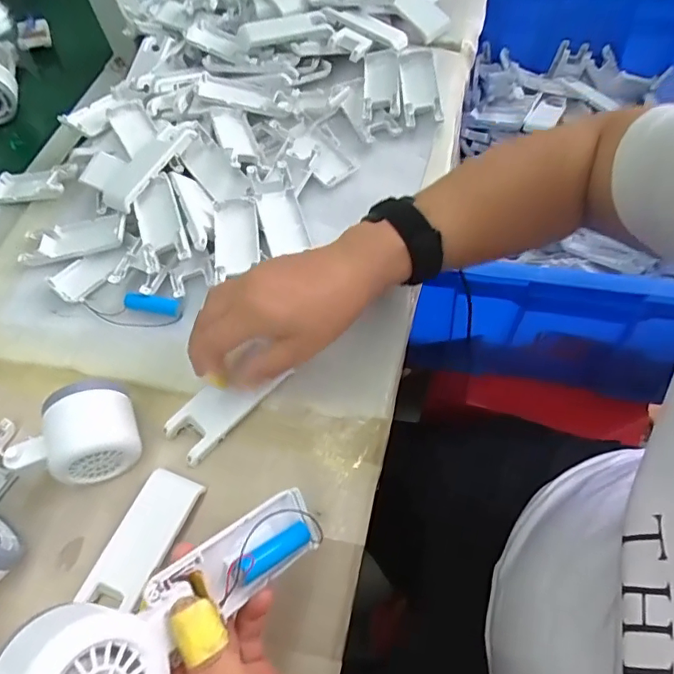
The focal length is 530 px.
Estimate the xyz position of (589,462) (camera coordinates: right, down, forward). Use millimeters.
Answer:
(230, 114, 482)

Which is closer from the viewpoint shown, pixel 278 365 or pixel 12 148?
pixel 278 365

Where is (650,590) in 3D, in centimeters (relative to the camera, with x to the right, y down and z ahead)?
(15.4, 12.5, 25.9)

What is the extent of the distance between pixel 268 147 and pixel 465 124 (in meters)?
0.384

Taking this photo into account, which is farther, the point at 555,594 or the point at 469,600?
the point at 469,600

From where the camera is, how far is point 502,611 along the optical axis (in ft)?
1.272

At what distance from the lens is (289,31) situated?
570 millimetres

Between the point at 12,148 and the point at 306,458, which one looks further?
the point at 12,148

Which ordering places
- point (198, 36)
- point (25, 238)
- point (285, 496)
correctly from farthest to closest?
1. point (198, 36)
2. point (25, 238)
3. point (285, 496)

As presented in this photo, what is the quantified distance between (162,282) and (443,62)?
0.392 meters

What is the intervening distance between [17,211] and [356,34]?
404 mm

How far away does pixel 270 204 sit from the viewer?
1.628 ft

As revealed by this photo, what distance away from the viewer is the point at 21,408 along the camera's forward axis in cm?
43.0

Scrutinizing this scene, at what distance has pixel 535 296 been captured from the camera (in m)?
0.534

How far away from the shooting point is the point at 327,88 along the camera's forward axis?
0.565m

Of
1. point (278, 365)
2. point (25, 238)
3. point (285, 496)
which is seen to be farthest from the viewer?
point (25, 238)

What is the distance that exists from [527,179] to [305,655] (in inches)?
13.04

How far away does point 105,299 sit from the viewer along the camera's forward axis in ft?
1.521

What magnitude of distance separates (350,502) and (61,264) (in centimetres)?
33.9

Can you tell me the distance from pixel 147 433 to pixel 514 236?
0.312m

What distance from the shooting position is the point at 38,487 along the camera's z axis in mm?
388

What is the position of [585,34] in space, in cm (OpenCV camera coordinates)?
(35.1, -42.8, 74.7)

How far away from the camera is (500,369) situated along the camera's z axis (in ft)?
2.279
